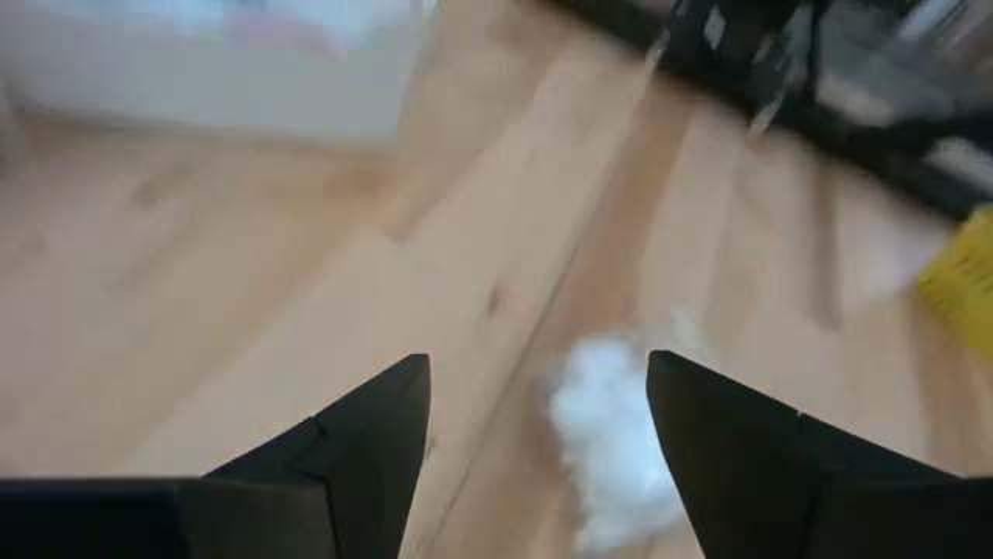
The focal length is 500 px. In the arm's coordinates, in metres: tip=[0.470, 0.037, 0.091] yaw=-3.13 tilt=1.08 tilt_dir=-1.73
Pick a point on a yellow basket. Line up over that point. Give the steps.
Yellow basket: at (956, 278)
Going straight down, the gripper lands at: (443, 511)
Offset right in the picture: about 0.325 m
Offset up in the picture: about 0.160 m
Picture right, in the arm's axes = (cos(yaw), sin(yaw)) = (cos(-3.13), sin(-3.13)) = (-1.000, -0.012)
Picture up, in the arm's axes = (-sin(yaw), cos(yaw)) = (0.012, -1.000)
Move = offset right * picture right + offset up * picture up = 0.325 * (-1.000, -0.012) + 0.160 * (0.012, -1.000) = (-0.323, -0.164) m
New position = tip + move = (0.470, 0.037) + (-0.323, -0.164) = (0.147, -0.127) m
Distance to move = sqrt((-0.323)^2 + (-0.164)^2) = 0.362 m
Lined up before the move (within 0.02 m)? 0.362 >= 0.02, so no
